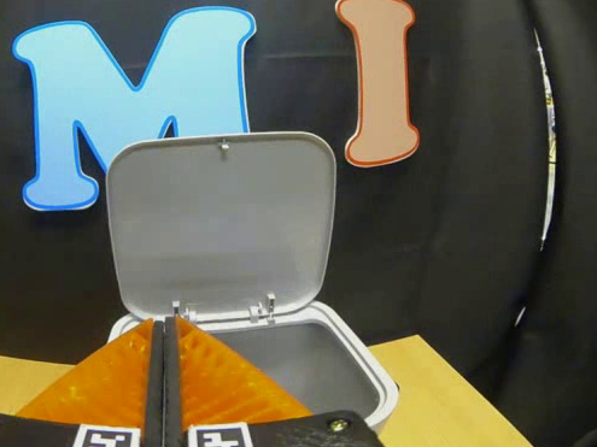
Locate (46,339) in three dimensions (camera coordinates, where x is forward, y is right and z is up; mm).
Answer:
(537, -404, -251)

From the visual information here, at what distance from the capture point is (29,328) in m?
0.521

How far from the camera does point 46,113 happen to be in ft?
1.341

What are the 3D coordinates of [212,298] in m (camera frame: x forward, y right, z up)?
(0.344, -0.074, -0.079)

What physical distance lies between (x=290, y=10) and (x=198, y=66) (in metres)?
0.170

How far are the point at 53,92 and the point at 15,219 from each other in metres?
0.226

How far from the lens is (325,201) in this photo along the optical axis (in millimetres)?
327

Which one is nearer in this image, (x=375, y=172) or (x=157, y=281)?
(x=157, y=281)

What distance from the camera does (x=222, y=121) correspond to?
0.483 meters

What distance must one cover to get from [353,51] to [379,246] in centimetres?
35.2

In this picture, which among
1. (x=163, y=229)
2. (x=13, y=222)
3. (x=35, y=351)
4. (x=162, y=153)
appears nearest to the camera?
(x=162, y=153)

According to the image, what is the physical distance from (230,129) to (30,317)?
0.478 meters

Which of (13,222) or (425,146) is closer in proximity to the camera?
(13,222)

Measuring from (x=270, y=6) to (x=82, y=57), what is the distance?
28.0 centimetres

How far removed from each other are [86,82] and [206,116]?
17.2 cm

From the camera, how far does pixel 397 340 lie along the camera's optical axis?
0.737m

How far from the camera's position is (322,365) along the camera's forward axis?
35.8 cm

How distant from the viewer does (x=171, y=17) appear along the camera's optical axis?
0.427 m

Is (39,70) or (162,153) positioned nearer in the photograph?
(162,153)

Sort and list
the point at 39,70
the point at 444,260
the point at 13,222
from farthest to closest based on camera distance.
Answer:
the point at 444,260 → the point at 13,222 → the point at 39,70

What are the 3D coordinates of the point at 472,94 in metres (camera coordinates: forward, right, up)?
(0.603, 0.328, 0.228)

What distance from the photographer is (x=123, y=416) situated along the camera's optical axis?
0.252ft

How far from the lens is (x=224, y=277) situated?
0.337m
